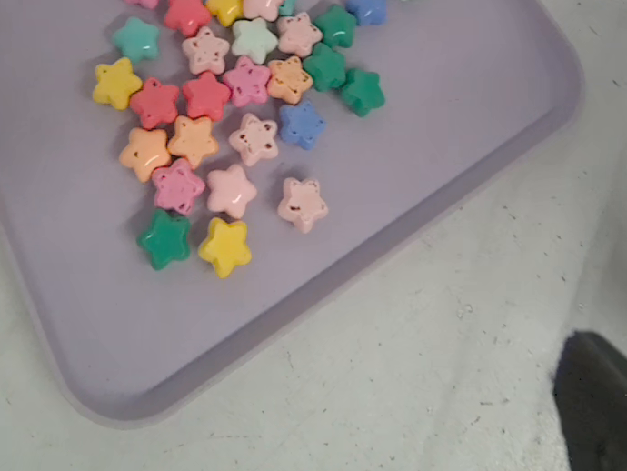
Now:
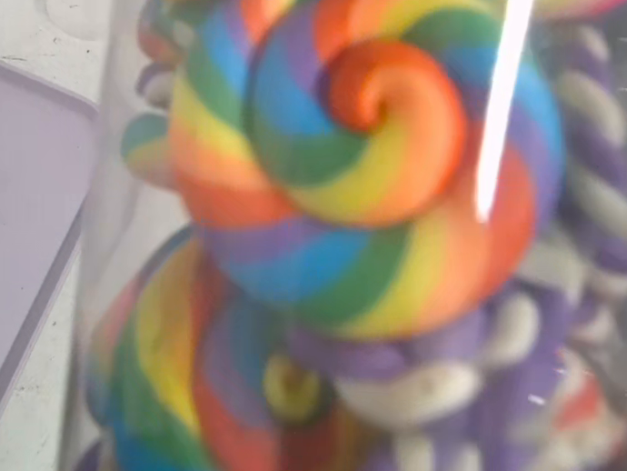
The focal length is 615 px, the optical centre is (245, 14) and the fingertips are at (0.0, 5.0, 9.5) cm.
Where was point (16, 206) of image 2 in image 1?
[474, 92]
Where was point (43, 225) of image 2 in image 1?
[488, 123]
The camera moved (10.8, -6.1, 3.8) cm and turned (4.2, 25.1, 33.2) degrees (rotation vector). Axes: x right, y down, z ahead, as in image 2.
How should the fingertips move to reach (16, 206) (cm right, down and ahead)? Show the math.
In image 1: (474, 92)
Lens distortion: small
With the camera's turn undone = (474, 92) rotated by (-4.2, -25.1, -33.2) degrees = (226, 73)
Disparity in x = 226 - 16 = 210 px
Pixels from centre = 226 - 245 = -19 px
Depth = (focal length * move right - pixels from centre * move ahead) / disparity = (615 * 10.8 - (-19) * 3.8) / 210 = (6642 - (-72.2)) / 210 = 6714.2 / 210 = 32.0 cm
Right of the camera: about -12.0 cm
Down from the camera: about 9.4 cm
Offset = (right, down, depth) - fingertips = (-12.0, 9.4, 32.0) - (0.0, 5.0, 9.5) = (-12.0, 4.4, 22.5) cm
Would closing now pinch that exact spot? no
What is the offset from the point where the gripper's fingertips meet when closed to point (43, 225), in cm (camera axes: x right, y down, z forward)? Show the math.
In image 1: (488, 123)
Lens distortion: small
With the camera's turn undone = (488, 123) rotated by (-4.2, -25.1, -33.2) degrees = (252, 90)
Disparity in x = 252 - 43 = 209 px
Pixels from centre = 252 - 245 = 7 px
Depth = (focal length * move right - pixels from centre * move ahead) / disparity = (615 * 10.8 - 7 * 3.8) / 209 = (6642 - 26.6) / 209 = 6615.4 / 209 = 31.7 cm
Right of the camera: about -10.4 cm
Down from the camera: about 10.2 cm
Offset = (right, down, depth) - fingertips = (-10.4, 10.2, 31.7) - (0.0, 5.0, 9.5) = (-10.4, 5.2, 22.2) cm
Would closing now pinch that exact spot? no
